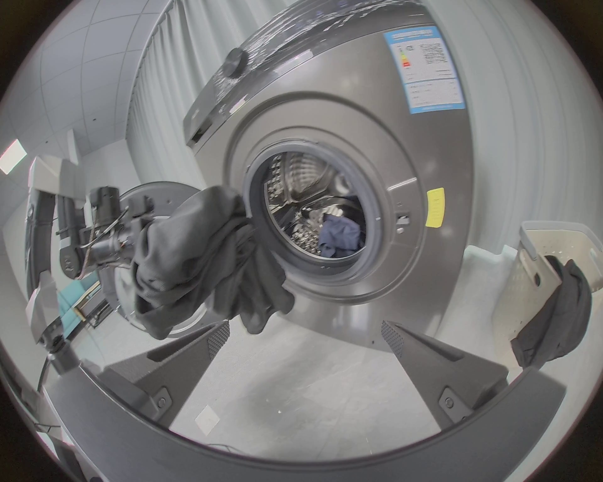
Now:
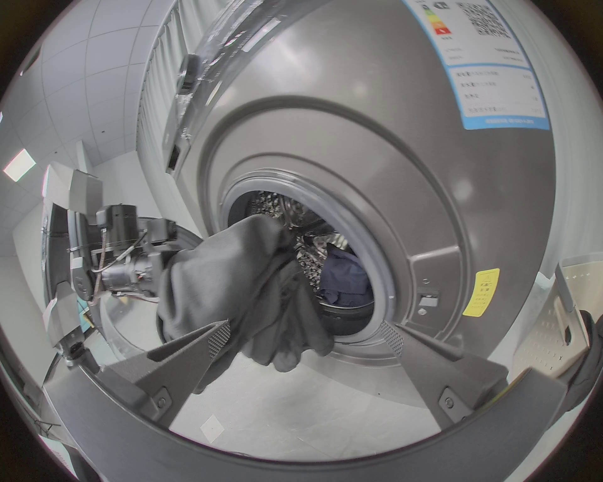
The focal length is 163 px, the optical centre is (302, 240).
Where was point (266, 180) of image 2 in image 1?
[293, 143]
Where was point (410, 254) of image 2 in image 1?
[388, 186]
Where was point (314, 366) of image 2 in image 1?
[311, 326]
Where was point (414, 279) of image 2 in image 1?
[392, 204]
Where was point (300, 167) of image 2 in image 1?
[318, 134]
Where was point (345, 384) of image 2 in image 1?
[342, 341]
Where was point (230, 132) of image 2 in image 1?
[266, 109]
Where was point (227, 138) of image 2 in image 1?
[262, 113]
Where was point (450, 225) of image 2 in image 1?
[408, 164]
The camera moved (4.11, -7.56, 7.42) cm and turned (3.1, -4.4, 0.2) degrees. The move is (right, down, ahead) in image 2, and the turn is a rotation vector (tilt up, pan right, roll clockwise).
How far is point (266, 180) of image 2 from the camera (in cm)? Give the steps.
Match in image 1: (293, 143)
Lens distortion: too large to triangulate
Depth by eye ≈ 16.5 cm
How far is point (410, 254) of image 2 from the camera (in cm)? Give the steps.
Match in image 1: (388, 186)
Lens distortion: too large to triangulate
Depth by eye ≈ 12.1 cm
